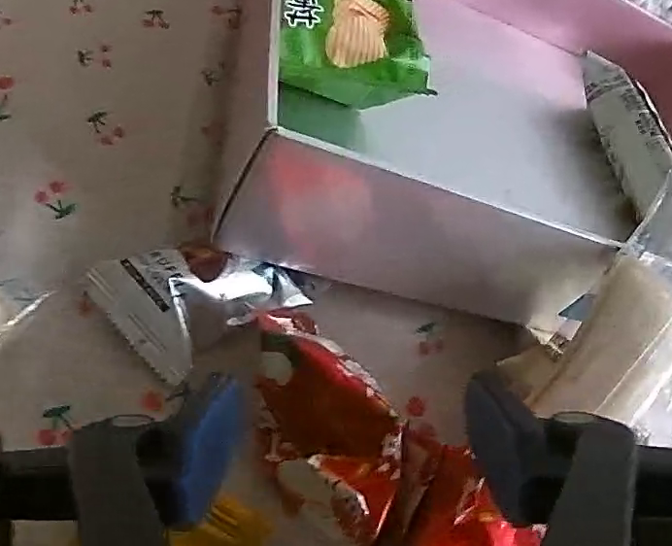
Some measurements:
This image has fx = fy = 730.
When you look at this picture and think about how far things are from the camera, which would you say is nearer, the green crisp packet located at (352, 17) or the red foil snack packet located at (362, 463)? Answer: The red foil snack packet
What's the camera depth reading for the small silver packet located at (168, 298)? Give it in mm. Answer: 189 millimetres
Determine the distance from the green crisp packet located at (352, 17) to the small silver packet located at (168, 298). Give it in mm. Answer: 107 millimetres
How far does the pink box located at (459, 201) lie from the point of view of this shot? Give it in mm. Answer: 178 millimetres
Which object, point (16, 37) or point (2, 237), has more distance to the camera? Answer: Point (16, 37)
Nearer to camera: point (561, 213), or point (415, 66)? Answer: Point (415, 66)
Okay, point (554, 148) versus point (17, 153): which one's closer to the camera? Answer: Point (17, 153)
